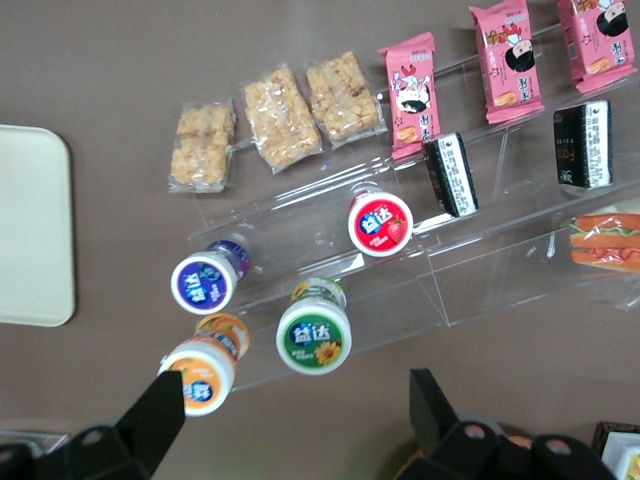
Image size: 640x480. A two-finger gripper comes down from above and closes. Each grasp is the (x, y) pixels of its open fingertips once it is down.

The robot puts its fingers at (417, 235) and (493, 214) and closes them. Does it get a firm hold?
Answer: No

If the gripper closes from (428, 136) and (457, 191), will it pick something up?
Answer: No

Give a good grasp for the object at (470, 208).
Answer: [[420, 184], [472, 167]]

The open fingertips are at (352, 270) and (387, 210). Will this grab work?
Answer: No

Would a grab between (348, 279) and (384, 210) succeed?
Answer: No

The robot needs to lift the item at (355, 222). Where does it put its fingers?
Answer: [[369, 259], [400, 185]]

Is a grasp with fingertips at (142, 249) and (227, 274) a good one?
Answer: No

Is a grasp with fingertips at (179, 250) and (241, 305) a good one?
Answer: Yes

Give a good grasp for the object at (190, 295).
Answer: [[186, 245], [239, 305]]

